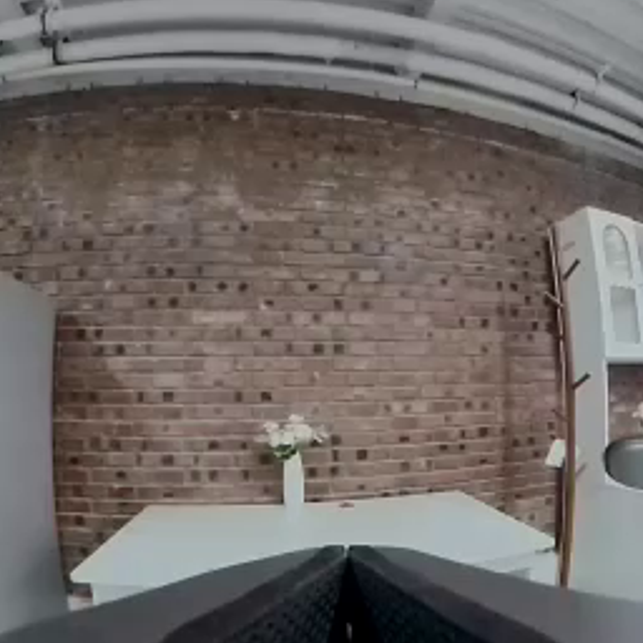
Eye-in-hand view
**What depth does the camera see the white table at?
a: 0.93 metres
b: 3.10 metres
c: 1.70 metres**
a

